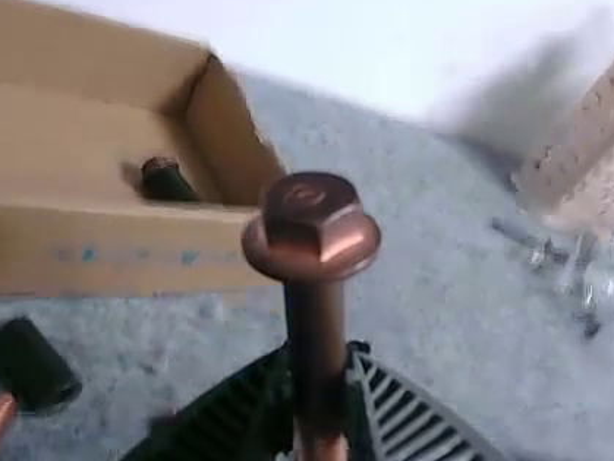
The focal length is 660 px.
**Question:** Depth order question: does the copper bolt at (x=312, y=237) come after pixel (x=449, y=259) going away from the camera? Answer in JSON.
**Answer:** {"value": false}

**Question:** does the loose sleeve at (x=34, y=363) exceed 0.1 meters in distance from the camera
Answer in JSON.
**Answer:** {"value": true}

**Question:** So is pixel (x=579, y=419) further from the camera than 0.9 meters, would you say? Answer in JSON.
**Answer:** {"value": false}

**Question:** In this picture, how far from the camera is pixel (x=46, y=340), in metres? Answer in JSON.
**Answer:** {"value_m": 0.24}

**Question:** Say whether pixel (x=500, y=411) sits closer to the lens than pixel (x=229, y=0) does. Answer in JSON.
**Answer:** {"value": true}

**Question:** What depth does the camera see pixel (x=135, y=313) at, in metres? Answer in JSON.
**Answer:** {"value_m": 0.28}

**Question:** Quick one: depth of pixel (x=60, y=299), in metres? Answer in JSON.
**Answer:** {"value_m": 0.27}

